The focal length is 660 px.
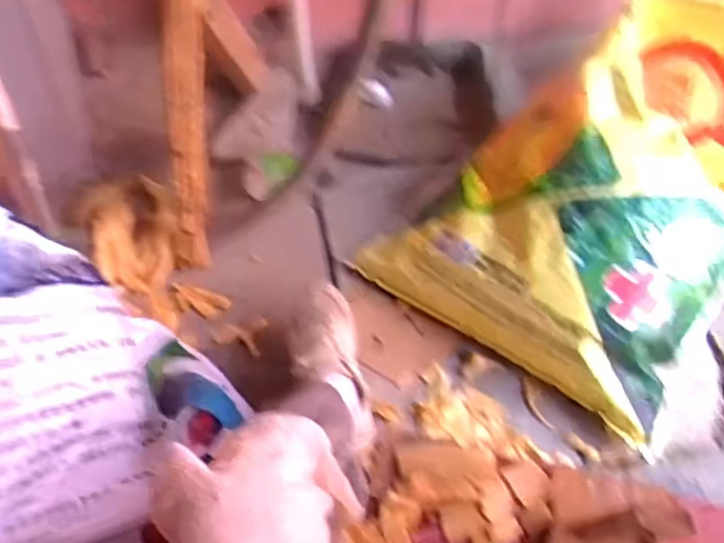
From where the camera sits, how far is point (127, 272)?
0.979 m

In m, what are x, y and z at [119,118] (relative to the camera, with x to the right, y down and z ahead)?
(-0.411, -0.255, 1.105)

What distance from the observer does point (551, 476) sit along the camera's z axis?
0.538m

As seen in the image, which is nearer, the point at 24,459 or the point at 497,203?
the point at 24,459

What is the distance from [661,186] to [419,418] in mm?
439

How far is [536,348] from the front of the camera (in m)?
0.907

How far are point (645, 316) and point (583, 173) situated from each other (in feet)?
0.651

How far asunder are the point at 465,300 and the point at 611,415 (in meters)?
0.246

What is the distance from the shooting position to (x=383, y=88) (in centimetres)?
123.1

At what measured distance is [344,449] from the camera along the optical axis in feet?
2.572

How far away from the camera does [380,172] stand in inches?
43.25

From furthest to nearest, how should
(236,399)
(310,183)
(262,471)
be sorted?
1. (310,183)
2. (236,399)
3. (262,471)

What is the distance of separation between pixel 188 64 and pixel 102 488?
53.0 cm

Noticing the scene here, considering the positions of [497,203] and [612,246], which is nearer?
[612,246]

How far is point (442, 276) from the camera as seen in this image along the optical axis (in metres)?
0.953

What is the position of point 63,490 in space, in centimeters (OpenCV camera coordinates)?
(-33.1, 24.3, 68.6)

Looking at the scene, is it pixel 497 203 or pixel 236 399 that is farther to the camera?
pixel 497 203

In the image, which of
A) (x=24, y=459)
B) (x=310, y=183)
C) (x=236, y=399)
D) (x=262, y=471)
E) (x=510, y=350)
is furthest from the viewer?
(x=310, y=183)

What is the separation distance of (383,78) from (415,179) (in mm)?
310

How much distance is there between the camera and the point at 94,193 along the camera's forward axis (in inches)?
42.31

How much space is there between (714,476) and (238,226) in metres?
0.803

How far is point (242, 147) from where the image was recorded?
3.733ft

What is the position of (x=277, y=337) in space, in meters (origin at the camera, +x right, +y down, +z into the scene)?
(-0.127, 0.099, 0.958)
